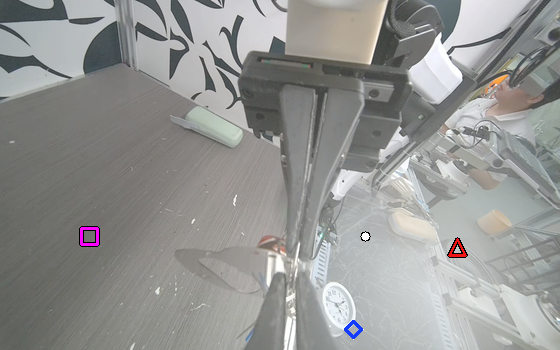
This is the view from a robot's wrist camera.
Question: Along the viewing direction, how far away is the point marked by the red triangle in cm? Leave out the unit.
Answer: 97.3

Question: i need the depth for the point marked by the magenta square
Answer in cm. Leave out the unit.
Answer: 39.1

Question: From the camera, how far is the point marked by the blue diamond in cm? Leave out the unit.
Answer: 44.7

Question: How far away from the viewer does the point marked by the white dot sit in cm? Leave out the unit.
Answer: 62.7

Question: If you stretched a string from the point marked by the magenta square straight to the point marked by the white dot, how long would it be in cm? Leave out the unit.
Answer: 66.1

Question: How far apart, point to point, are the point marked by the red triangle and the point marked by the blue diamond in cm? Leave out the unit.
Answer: 88.5

